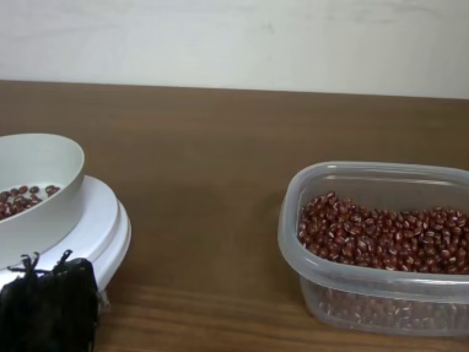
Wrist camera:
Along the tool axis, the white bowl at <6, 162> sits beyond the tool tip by 8 inches.
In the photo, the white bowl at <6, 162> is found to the left of the gripper.
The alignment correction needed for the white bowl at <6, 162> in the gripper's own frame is 9 inches left and 3 inches down.
